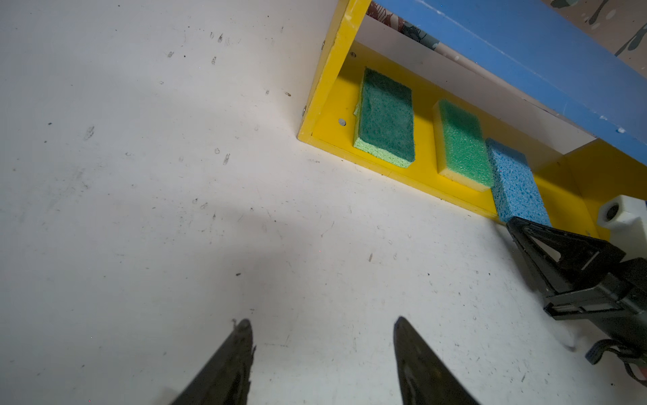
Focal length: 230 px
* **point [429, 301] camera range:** 22.0 cm
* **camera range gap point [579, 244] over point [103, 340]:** 10.7 cm
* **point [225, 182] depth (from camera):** 19.7 cm
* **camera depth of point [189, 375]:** 13.9 cm
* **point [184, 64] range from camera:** 23.1 cm
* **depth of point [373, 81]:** 28.1 cm
